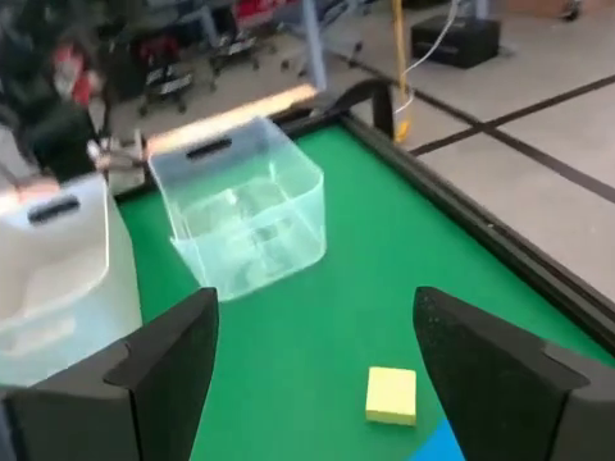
The depth of the spot at (519, 151) minus the depth of the spot at (169, 186) comes out to 1396 millimetres.
Of the yellow block at (391, 395) and the spot at (315, 208), the one in front from the camera's view is the yellow block at (391, 395).
The spot at (124, 209) and the yellow block at (391, 395) sit about 414 millimetres from each other.
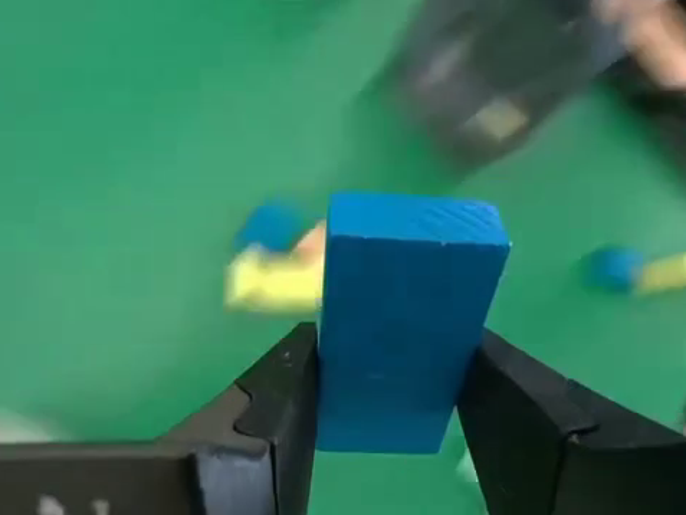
The depth of the spot at (295, 278) minus the depth of the blue block at (409, 322) comes out to 239 millimetres.
Of the spot at (55, 108) and the spot at (458, 262), the one in front from the camera's view is the spot at (458, 262).
The blue block at (409, 322) and the spot at (455, 173) sit about 349 millimetres from each other.
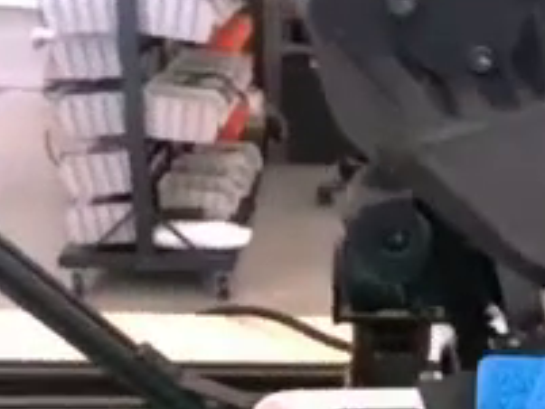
Of the spot at (345, 350) and the spot at (210, 188), the one in front from the camera's view is the spot at (345, 350).
The spot at (204, 144) and the spot at (345, 350) sit about 2303 millimetres from each other.
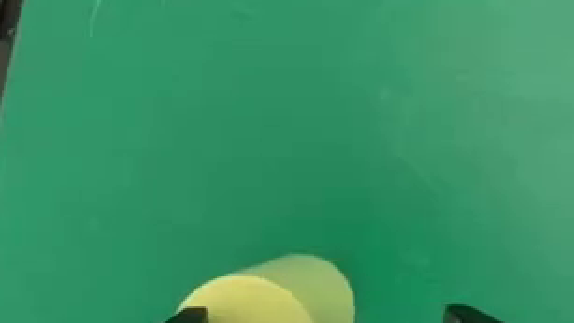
The spot at (565, 15) and the spot at (253, 154) sit about 87 millimetres from each other.
